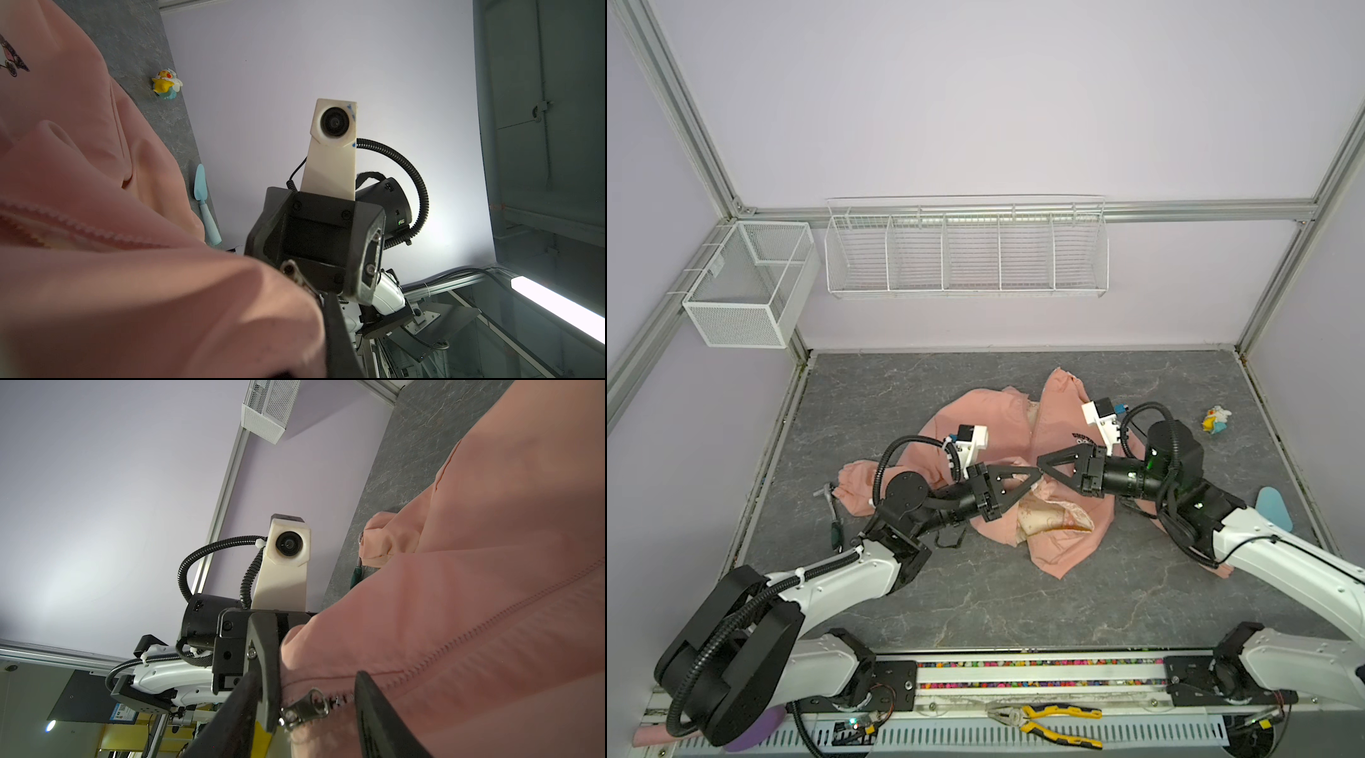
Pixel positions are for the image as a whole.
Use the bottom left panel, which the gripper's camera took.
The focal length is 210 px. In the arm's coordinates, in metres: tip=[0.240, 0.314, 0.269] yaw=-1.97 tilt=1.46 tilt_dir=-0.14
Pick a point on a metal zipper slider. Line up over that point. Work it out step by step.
Metal zipper slider: at (306, 709)
Going straight down, the gripper lands at: (332, 688)
Error right in the picture ≈ -0.007 m
Error up in the picture ≈ -0.007 m
Picture right, in the arm's axes = (cos(yaw), sin(yaw)) = (cos(-1.97), sin(-1.97)) = (-0.389, -0.921)
Picture up, in the arm's axes = (-sin(yaw), cos(yaw)) = (0.921, -0.389)
Move = error right × picture right + error up × picture up = -0.007 × (-0.389, -0.921) + (-0.007) × (0.921, -0.389) = (-0.004, 0.009) m
New position = tip + move = (0.240, 0.314) + (-0.004, 0.009) = (0.236, 0.323) m
Distance to move = √((-0.004)² + 0.009²) = 0.010 m
Lined up to begin with (within 0.02 m)? 0.010 < 0.02, so yes
